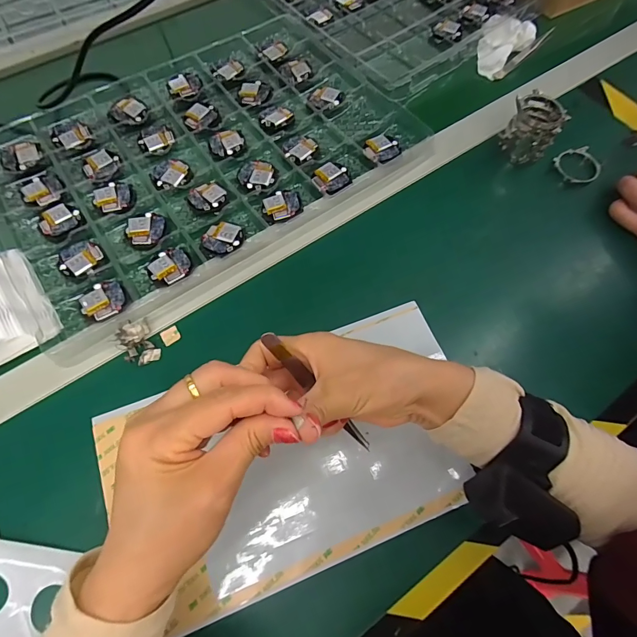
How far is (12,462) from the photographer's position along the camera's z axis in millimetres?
309

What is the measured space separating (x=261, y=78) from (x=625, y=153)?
0.43m

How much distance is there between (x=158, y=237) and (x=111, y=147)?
14.8 centimetres

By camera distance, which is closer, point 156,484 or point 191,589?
point 156,484

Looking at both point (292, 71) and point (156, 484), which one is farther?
point (292, 71)

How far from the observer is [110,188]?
41.9cm

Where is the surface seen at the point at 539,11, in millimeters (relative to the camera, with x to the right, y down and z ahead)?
(316, -438, 556)

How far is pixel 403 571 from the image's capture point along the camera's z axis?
0.987 feet

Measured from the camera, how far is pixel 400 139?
452 mm

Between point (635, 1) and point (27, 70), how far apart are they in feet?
2.99

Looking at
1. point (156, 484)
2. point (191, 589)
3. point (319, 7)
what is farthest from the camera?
point (319, 7)

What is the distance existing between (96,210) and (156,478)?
0.34 m

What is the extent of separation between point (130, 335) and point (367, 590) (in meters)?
0.28

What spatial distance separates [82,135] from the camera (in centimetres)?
44.8

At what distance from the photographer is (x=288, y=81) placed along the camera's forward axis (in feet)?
1.61

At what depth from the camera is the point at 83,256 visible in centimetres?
37.8

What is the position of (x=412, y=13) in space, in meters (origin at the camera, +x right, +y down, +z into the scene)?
(0.132, -0.428, 0.546)

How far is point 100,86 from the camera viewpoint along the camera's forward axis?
47.7 centimetres

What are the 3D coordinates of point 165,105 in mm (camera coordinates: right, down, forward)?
(-184, -256, 468)

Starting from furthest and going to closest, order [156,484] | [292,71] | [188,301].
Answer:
[292,71]
[188,301]
[156,484]

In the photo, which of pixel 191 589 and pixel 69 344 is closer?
pixel 191 589

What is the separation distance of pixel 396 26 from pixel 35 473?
66.3 cm

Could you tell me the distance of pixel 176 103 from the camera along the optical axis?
471 millimetres
